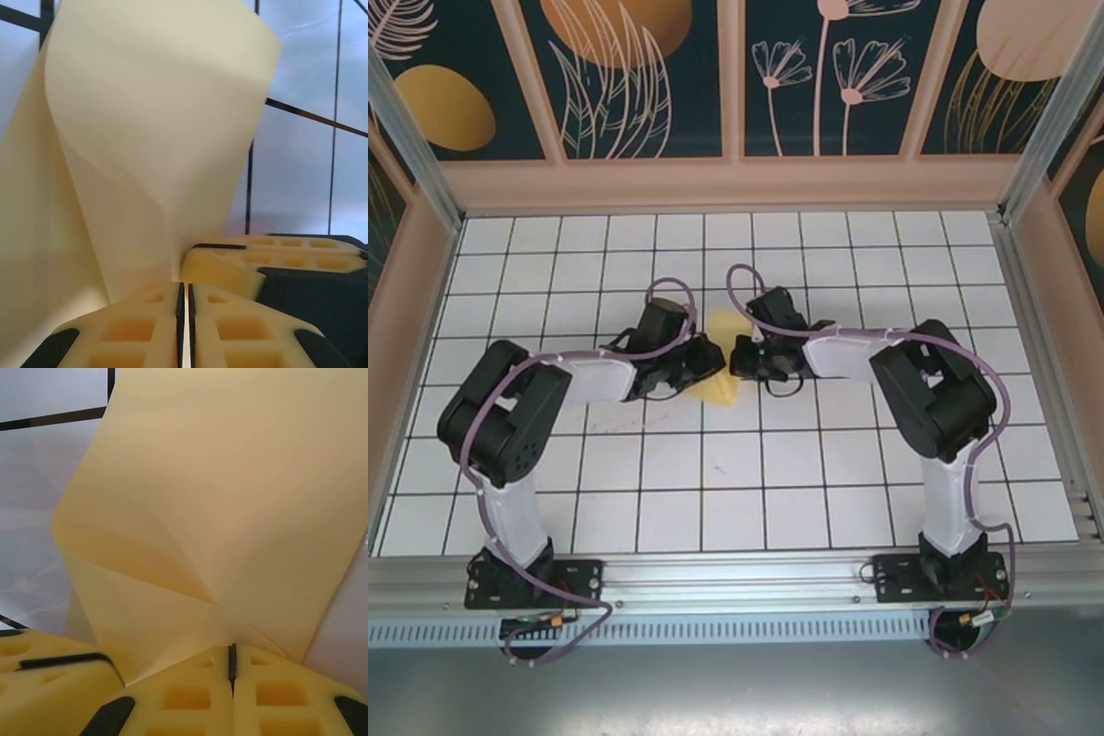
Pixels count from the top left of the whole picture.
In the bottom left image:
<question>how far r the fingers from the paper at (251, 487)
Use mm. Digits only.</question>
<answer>51</answer>
